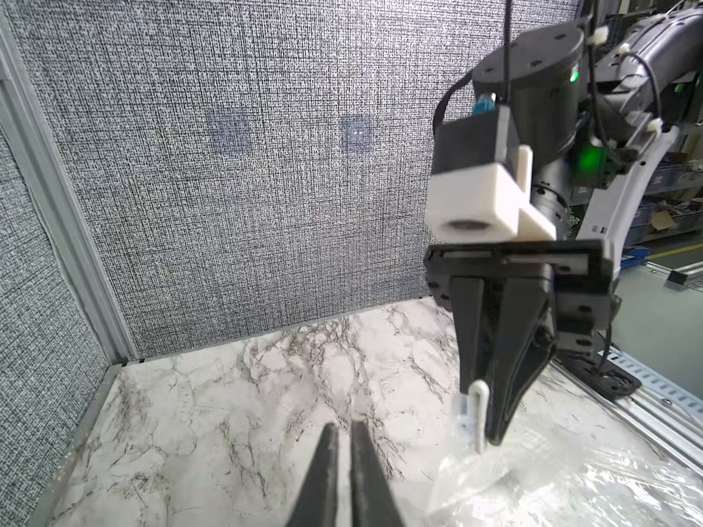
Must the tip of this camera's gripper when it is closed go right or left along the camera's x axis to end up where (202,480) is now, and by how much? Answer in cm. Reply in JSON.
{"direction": "left", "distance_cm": 16.9}

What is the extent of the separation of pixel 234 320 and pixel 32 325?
0.307 m

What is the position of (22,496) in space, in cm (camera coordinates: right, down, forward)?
(-36.6, 24.1, 30.5)

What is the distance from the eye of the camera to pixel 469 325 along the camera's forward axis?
0.555ft

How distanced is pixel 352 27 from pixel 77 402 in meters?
0.706

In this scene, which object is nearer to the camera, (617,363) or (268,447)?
(268,447)

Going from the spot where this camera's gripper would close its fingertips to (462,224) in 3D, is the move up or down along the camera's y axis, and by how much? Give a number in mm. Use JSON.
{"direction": "up", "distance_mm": 68}

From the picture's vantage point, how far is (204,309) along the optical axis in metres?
0.586

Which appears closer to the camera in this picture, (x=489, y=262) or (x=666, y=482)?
(x=489, y=262)

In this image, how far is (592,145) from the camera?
21.8 cm

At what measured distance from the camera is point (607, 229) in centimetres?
41.1

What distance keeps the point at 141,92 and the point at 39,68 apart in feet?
0.378

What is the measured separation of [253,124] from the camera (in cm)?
50.0

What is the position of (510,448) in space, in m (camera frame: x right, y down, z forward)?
(0.200, 0.219, 0.377)

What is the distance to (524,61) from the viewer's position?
169 millimetres

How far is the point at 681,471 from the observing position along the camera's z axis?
0.358m

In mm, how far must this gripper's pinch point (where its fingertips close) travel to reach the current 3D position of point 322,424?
342

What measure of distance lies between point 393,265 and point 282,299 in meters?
0.274

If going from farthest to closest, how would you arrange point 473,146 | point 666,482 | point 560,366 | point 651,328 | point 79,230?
point 651,328 → point 560,366 → point 79,230 → point 666,482 → point 473,146

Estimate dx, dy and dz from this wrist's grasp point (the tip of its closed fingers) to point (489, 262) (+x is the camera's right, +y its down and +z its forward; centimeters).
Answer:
(8.5, -5.2, 8.2)

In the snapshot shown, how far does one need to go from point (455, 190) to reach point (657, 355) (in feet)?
2.146

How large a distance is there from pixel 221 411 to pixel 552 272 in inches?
16.91

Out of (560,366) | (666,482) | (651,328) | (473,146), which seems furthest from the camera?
(651,328)

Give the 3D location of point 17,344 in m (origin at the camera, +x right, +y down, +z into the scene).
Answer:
(-0.412, 0.094, 0.342)

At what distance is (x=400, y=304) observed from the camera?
2.160 feet

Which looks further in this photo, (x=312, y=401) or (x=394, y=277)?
(x=394, y=277)

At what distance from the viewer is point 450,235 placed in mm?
142
